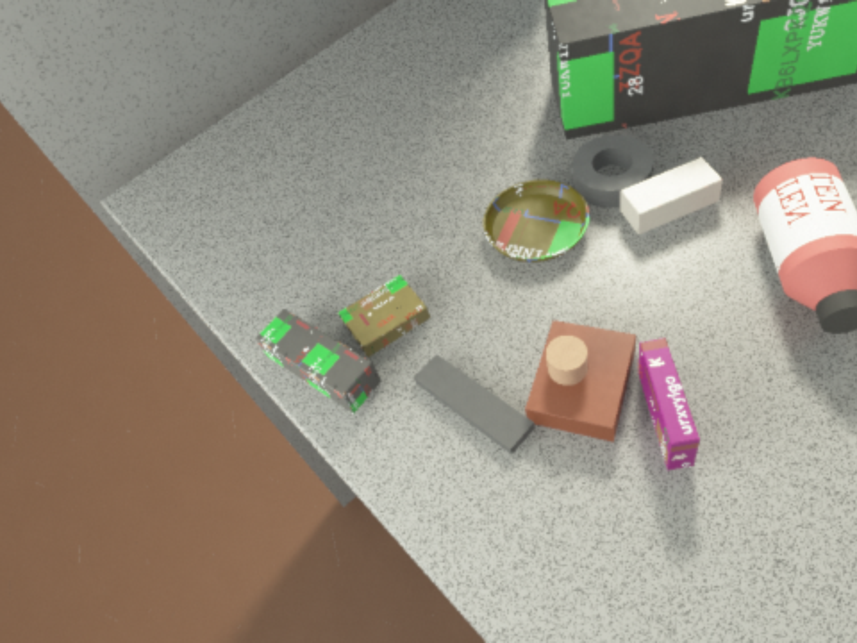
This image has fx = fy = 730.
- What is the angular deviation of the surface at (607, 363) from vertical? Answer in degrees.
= 90
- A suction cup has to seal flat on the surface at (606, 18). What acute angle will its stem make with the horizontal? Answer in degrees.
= 90
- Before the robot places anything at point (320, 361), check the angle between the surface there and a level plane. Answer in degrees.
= 0
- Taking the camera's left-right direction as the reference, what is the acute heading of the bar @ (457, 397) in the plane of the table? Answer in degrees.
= 44
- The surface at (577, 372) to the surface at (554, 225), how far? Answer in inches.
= 6
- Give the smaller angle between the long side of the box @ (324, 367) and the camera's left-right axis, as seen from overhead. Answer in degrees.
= 38
